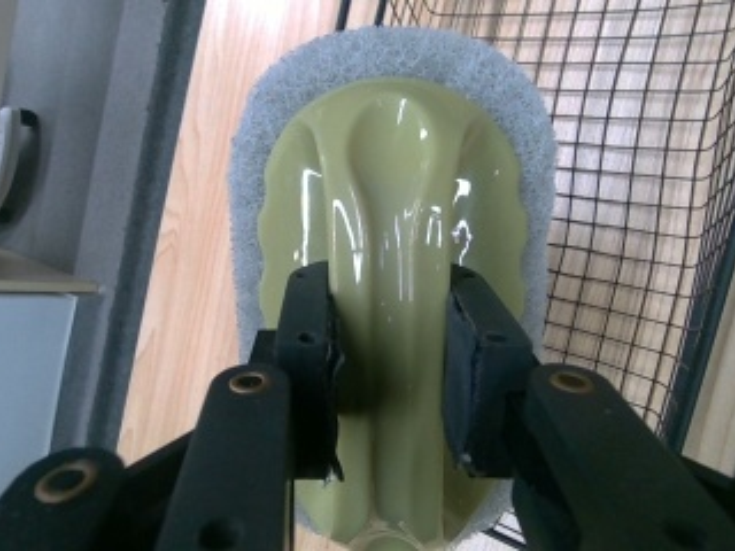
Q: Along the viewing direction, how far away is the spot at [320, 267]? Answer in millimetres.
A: 98
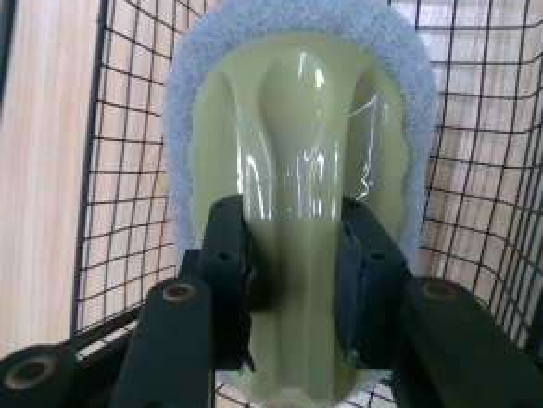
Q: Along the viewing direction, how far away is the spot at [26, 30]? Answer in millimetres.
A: 261
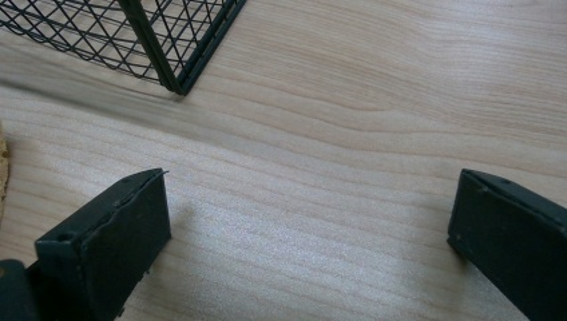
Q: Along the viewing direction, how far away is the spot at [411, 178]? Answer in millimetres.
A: 104
